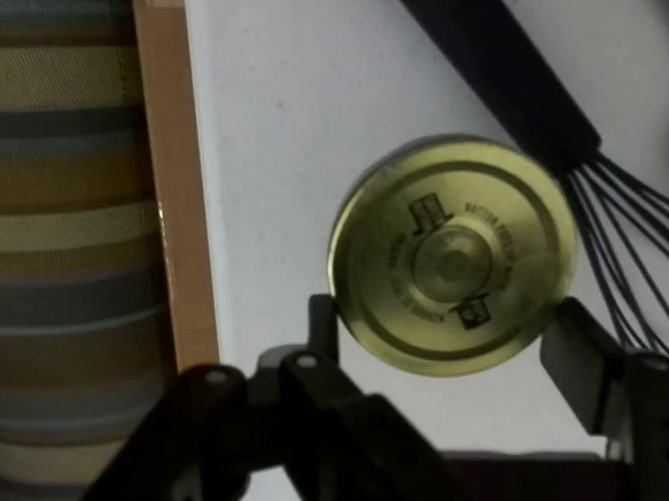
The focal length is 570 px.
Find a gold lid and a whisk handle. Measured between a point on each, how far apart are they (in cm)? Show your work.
Gold lid: at (454, 247), depth: about 15.2 cm
Whisk handle: at (461, 12), depth: about 17.0 cm
Offset in the image plane: about 7.1 cm
Depth offset = 17.0 - 15.2 = 1.8 cm
Total distance = sqrt(offset in the image plane^2 + depth offset^2) = sqrt(7.1^2 + 1.8^2) = 7.3 cm
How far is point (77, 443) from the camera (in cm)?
30.5
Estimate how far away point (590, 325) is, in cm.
14.3
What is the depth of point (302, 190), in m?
0.212
